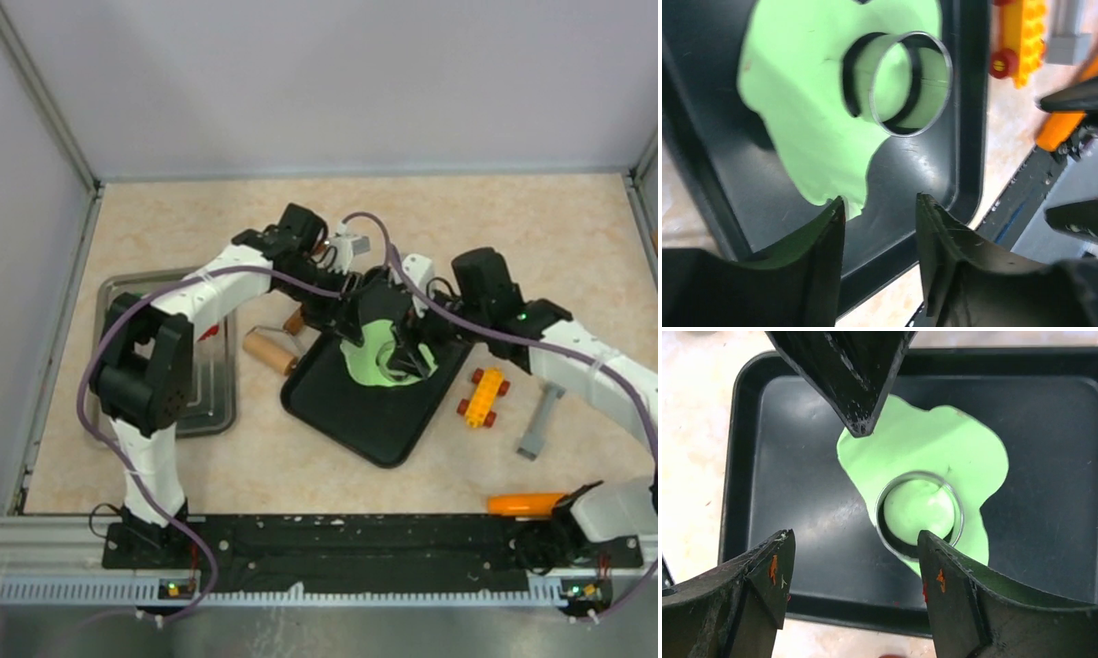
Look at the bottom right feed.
Operator: the depth at the disc near (919, 513), in inches? Roughly is fine.
Robot: 10 in
Operator: How far off is the cutter near (881, 515) from whoever took this picture, in inches? Roughly is fine.
Robot: 10 in
Operator: Figure out whether the spot at pixel (662, 362) or the dough near (945, 446) is nearer the camera.
Robot: The dough near (945, 446)
